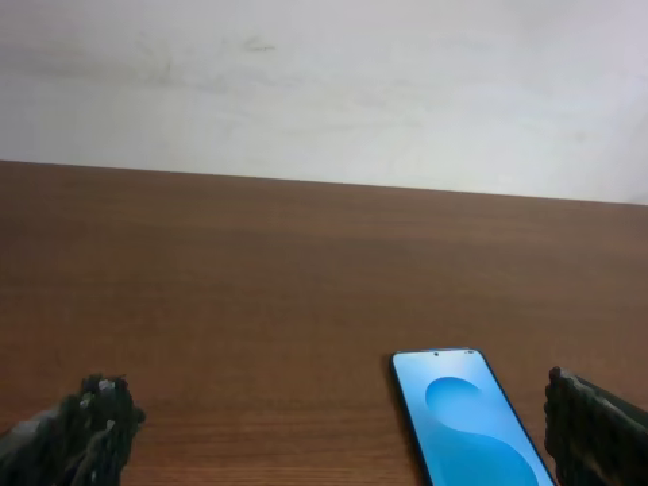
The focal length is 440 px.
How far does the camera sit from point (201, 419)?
0.929 ft

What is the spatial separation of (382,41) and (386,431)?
0.448 m

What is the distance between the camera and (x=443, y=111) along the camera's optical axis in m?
0.577

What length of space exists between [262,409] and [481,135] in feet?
1.559

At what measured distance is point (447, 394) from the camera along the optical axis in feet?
0.997

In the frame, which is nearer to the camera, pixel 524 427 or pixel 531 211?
pixel 524 427

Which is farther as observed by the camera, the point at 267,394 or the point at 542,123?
the point at 542,123

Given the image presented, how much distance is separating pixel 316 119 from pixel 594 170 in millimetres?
414

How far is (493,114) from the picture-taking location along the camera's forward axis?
58.1cm

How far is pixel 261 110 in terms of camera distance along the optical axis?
0.573 meters

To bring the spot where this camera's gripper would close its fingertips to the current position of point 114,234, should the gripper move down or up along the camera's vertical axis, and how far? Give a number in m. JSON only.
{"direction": "up", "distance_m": 0.043}

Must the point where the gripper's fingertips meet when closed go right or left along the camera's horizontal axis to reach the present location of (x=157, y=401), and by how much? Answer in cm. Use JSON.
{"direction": "left", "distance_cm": 11.3}

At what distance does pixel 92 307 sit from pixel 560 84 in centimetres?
60.0

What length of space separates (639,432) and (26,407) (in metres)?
0.328

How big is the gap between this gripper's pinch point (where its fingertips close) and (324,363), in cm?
24.3

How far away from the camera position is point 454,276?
17.60 inches

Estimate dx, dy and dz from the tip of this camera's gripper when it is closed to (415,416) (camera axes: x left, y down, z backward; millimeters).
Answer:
(-57, 81, -192)

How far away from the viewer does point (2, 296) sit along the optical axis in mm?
369

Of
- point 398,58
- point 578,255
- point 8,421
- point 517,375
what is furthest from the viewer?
point 398,58

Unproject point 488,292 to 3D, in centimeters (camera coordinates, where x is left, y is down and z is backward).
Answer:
(-16.3, 4.9, -42.8)

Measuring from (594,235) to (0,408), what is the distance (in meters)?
0.628

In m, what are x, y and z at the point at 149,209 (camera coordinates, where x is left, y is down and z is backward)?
(0.200, -0.038, -0.512)

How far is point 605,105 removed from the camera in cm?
57.7

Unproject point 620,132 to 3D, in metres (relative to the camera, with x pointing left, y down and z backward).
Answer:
(-0.419, -0.156, -0.597)

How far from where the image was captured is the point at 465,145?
0.602 meters

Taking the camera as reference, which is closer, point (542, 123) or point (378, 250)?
point (378, 250)

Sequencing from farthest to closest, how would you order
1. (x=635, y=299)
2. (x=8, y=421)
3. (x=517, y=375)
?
(x=635, y=299) → (x=517, y=375) → (x=8, y=421)
